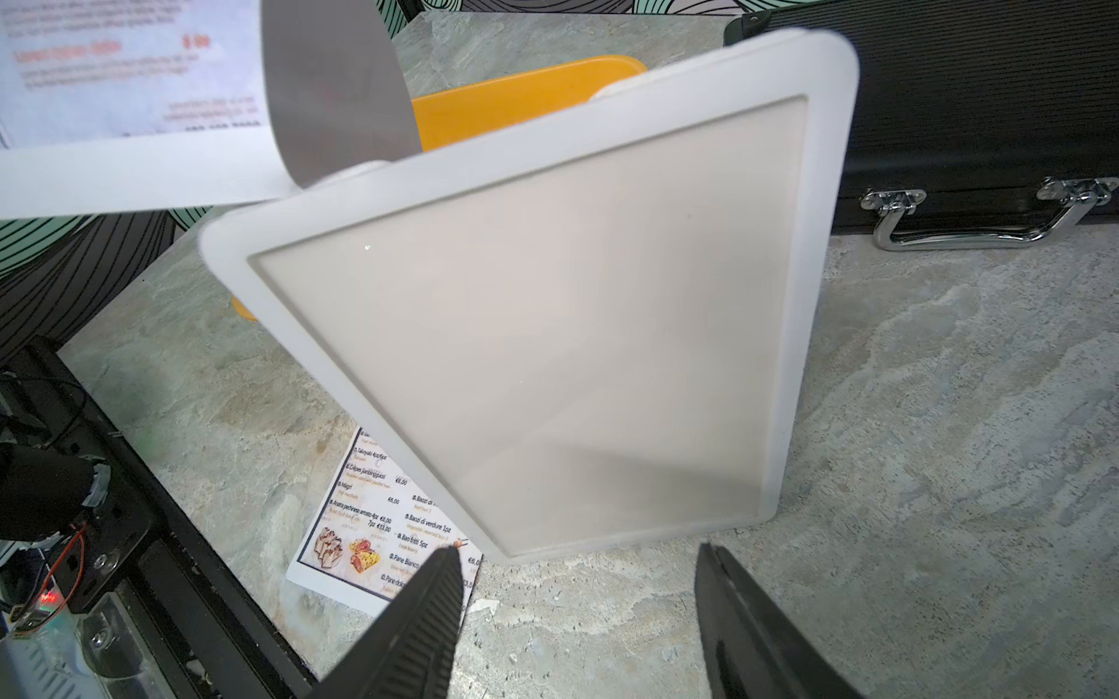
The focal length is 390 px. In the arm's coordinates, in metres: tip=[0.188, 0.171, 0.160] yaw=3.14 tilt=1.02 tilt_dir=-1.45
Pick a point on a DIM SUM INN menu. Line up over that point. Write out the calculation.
DIM SUM INN menu: pixel (379, 528)
Where the gripper would land: (624, 589)
Error right in the picture ≈ -0.167 m
Error up in the picture ≈ 0.034 m
Picture right, in the arm's axes = (cos(yaw), sin(yaw)) = (cos(3.14), sin(3.14)) = (-1.000, 0.002)
Picture up, in the arm's axes = (-sin(yaw), cos(yaw)) = (-0.002, -1.000)
Move = error right × picture right + error up × picture up = -0.167 × (-1.000, 0.002) + 0.034 × (-0.002, -1.000) = (0.167, -0.034) m
Goal = tip + move = (0.188, 0.171) + (0.167, -0.034) = (0.355, 0.137) m
Length of the move = √(0.167² + (-0.034)²) = 0.170 m
Lined up already (within 0.02 m)? 0.170 ≥ 0.02, so no
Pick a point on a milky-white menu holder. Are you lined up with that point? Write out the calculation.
Milky-white menu holder: pixel (542, 295)
Where the gripper would land: (624, 589)
Error right in the picture ≈ -0.005 m
Error up in the picture ≈ 0.067 m
Picture right, in the arm's axes = (cos(yaw), sin(yaw)) = (cos(3.14), sin(3.14)) = (-1.000, 0.002)
Picture up, in the arm's axes = (-sin(yaw), cos(yaw)) = (-0.002, -1.000)
Move = error right × picture right + error up × picture up = -0.005 × (-1.000, 0.002) + 0.067 × (-0.002, -1.000) = (0.005, -0.067) m
Goal = tip + move = (0.188, 0.171) + (0.005, -0.067) = (0.193, 0.104) m
Length of the move = √(0.005² + (-0.067)²) = 0.067 m
Lined up (within 0.02 m)? 0.067 ≥ 0.02, so no
